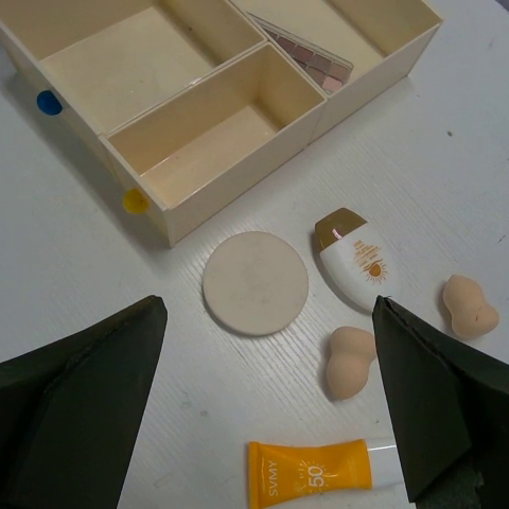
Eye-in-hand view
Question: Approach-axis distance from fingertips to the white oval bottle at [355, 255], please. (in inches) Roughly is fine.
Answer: 6 inches

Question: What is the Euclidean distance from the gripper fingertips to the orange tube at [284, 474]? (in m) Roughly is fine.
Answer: 0.20 metres

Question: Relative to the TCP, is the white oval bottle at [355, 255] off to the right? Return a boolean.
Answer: True

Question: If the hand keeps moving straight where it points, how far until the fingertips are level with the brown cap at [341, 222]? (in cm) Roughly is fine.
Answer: 18 centimetres

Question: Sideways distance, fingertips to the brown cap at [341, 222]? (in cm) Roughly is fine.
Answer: Right: 5 centimetres

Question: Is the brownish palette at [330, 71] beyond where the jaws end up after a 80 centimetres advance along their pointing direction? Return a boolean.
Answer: False

